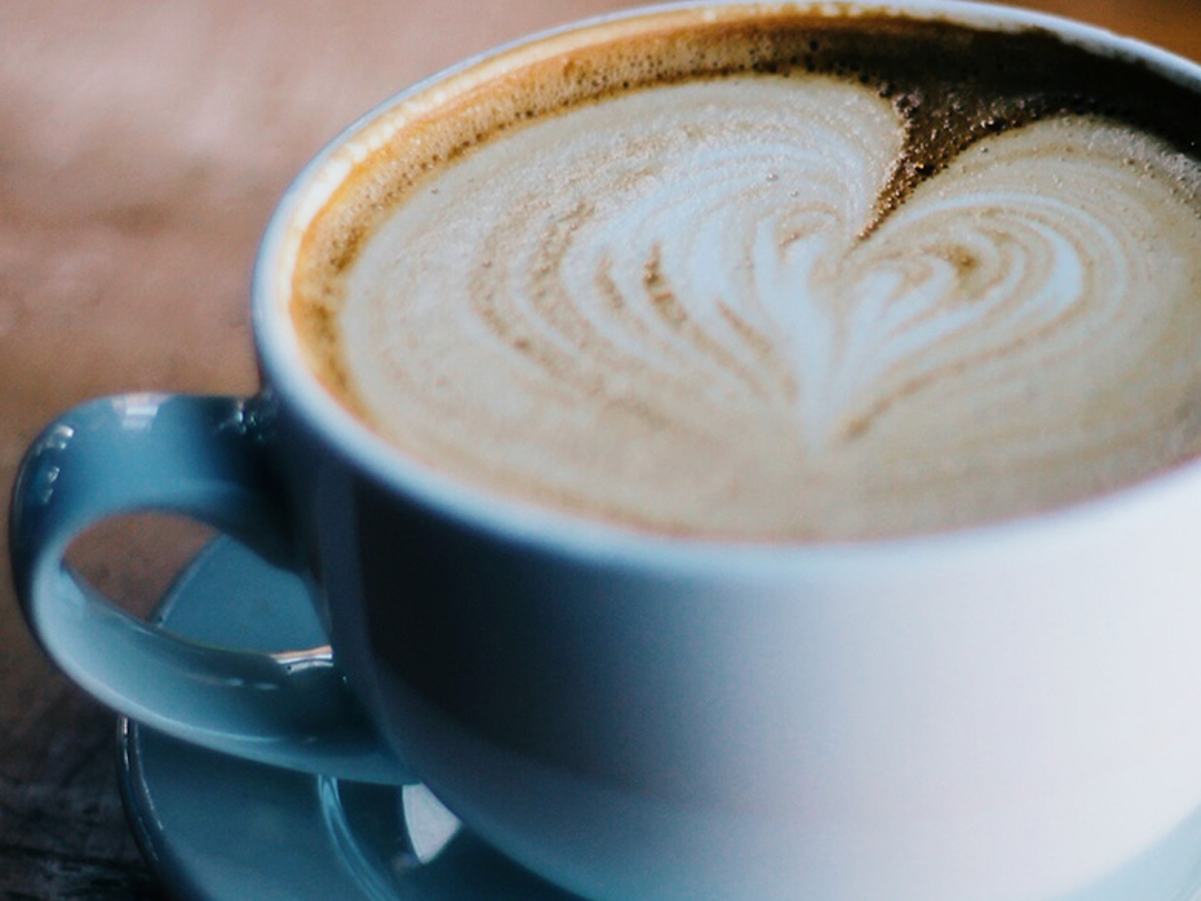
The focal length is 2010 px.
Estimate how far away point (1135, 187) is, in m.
0.220
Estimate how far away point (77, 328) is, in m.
0.296
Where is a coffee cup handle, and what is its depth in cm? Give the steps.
Position in the image: (143, 653)
Opposite edges: (62, 416), (321, 775)
Size in the image = √((321 − 62)² + (775 − 416)²) = 443 px
True size ≈ 4.2 cm
Depth = focal length × true size ÷ size in the image = 2010 × 4.2 ÷ 443 = 19.1 cm
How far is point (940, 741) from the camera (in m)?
0.168
